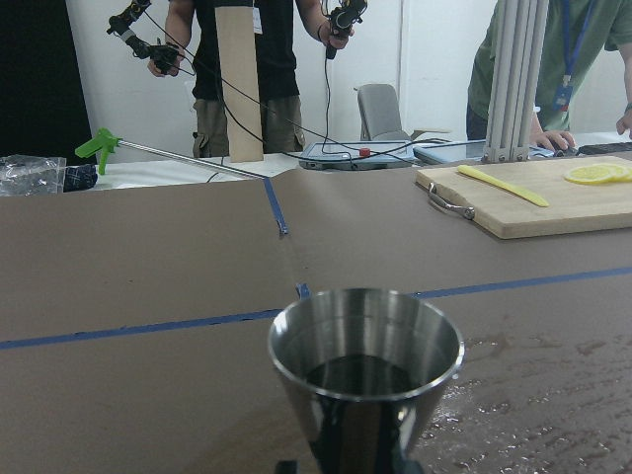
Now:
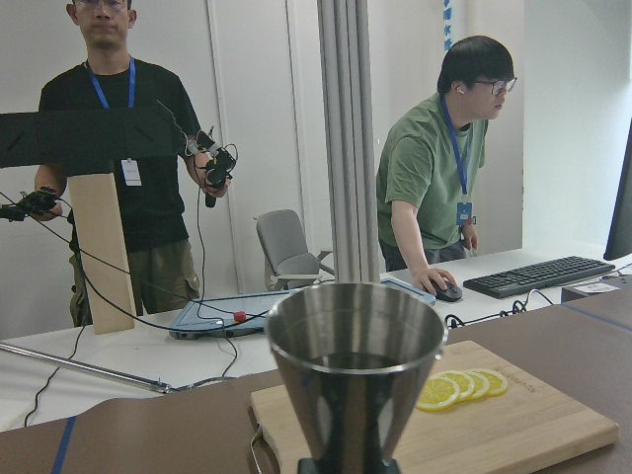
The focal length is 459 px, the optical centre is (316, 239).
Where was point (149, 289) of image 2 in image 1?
[263, 140]
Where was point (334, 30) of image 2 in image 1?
out of view
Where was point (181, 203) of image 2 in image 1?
[294, 59]
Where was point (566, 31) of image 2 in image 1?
out of view
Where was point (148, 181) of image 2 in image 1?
[269, 30]
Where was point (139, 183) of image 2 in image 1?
[260, 31]
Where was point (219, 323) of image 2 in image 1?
[346, 156]
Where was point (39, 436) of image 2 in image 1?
[245, 185]
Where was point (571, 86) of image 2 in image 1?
out of view
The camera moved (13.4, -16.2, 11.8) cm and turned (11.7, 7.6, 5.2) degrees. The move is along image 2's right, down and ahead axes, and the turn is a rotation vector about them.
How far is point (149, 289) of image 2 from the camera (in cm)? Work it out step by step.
Match in image 1: (263, 140)
Lens distortion: small
Corrected for the turn = (263, 140) rotated by (-11.7, -7.6, -5.2) degrees = (197, 242)
Disparity in x = 197 - 149 = 48 px
Pixels from centre = 197 - 316 = -119 px
Depth = (focal length * move right - pixels from centre * move ahead) / disparity = (459 * 13.4 - (-119) * 11.8) / 48 = (6150.6 - (-1404.2)) / 48 = 7554.8 / 48 = 157.4 cm
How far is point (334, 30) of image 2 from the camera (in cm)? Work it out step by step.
Match in image 1: out of view, so can't triangulate
Depth: about 59.2 cm
